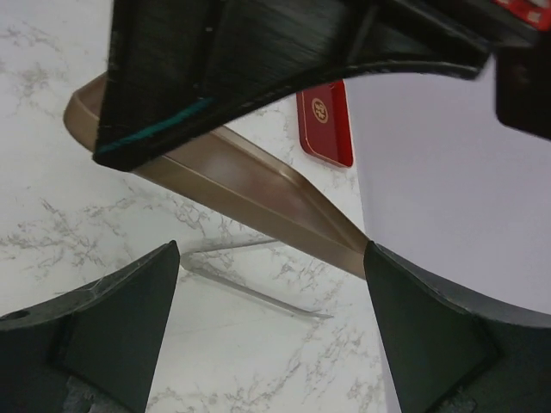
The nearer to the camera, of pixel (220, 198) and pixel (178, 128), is pixel (178, 128).
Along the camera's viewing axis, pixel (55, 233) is 31 cm out.
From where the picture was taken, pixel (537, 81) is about 12 cm away.
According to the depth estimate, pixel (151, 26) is 9 cm from the camera.
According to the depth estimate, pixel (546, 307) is 54 cm from the camera.
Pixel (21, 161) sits 31 cm from the camera.
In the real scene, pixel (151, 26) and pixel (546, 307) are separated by 68 cm, point to point.
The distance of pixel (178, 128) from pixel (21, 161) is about 29 cm.
